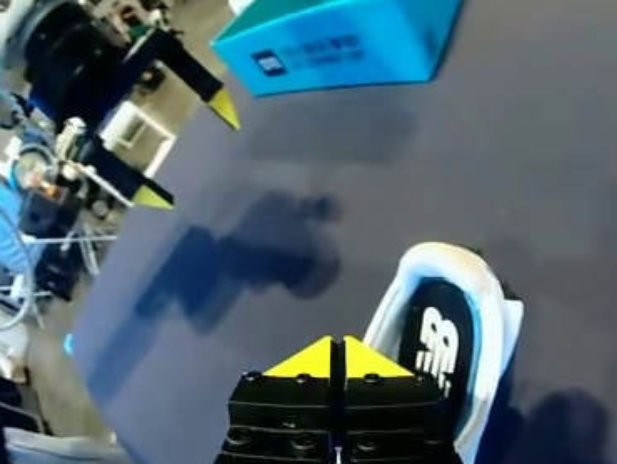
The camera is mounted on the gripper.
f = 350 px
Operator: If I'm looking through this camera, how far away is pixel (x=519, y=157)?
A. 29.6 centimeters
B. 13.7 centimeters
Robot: A.
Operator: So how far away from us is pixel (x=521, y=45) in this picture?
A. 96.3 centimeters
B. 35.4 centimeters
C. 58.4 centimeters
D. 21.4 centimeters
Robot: B.
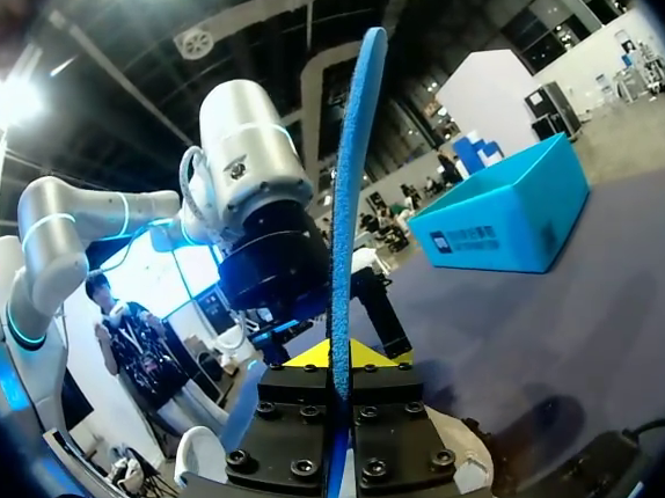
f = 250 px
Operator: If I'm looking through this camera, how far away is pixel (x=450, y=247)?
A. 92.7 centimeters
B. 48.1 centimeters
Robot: B.
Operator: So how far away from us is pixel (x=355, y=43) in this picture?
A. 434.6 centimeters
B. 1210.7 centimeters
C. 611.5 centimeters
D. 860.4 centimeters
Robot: A.
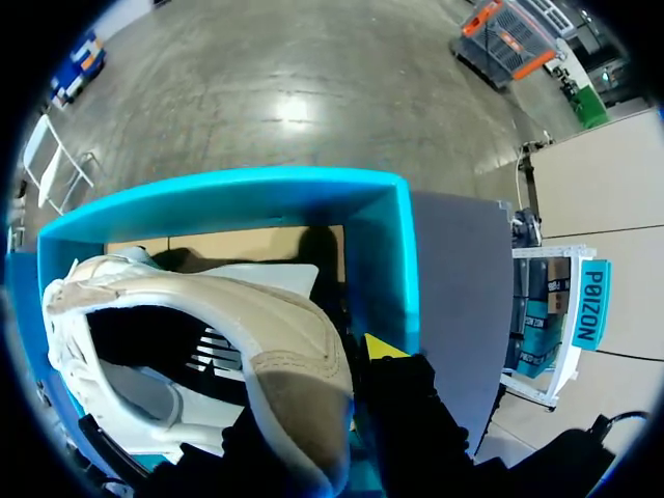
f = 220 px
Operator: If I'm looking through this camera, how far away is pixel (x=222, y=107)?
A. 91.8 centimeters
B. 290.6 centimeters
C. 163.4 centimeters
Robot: A.
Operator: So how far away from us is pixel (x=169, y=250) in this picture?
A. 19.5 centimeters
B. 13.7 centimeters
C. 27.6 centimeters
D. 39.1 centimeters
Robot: A.
